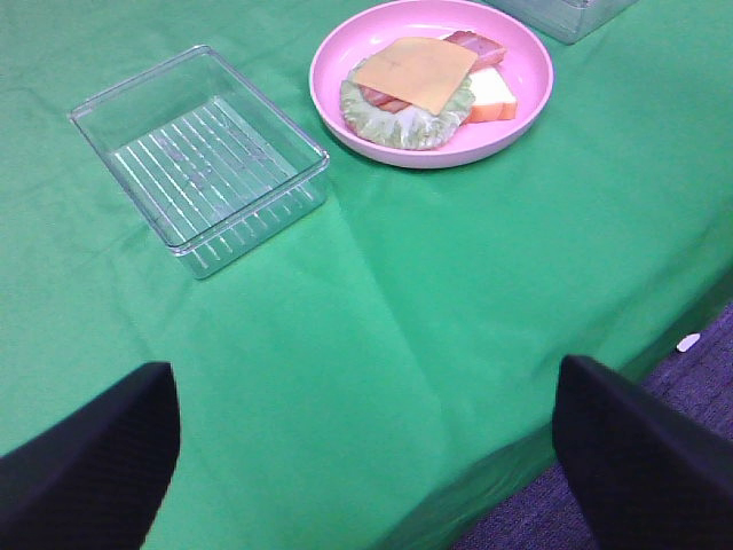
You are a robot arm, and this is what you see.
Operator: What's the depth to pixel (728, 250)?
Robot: Roughly 0.420 metres.
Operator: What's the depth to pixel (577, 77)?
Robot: Roughly 0.520 metres.
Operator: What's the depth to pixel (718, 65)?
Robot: Roughly 0.517 metres.
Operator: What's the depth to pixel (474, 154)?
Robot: Roughly 0.446 metres.
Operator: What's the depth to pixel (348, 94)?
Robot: Roughly 0.491 metres.
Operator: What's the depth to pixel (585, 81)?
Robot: Roughly 0.516 metres.
